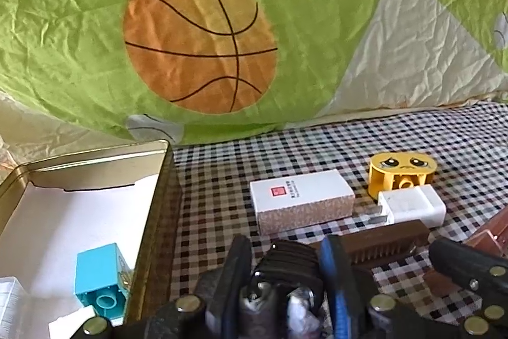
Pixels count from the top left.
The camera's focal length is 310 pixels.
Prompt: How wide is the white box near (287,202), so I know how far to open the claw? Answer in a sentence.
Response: A grasp on the white box near (287,202) requires a jaw opening of about 0.043 meters.

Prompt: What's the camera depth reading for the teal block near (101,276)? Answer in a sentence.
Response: From the look of it, the teal block near (101,276) is 0.155 meters from the camera.

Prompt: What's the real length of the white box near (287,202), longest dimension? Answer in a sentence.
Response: From one end to the other, the white box near (287,202) is roughly 0.077 meters.

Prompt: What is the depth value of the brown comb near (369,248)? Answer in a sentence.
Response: The brown comb near (369,248) appears at a camera distance of 0.194 meters.

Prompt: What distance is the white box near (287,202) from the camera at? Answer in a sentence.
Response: The depth at the white box near (287,202) is 0.234 meters.

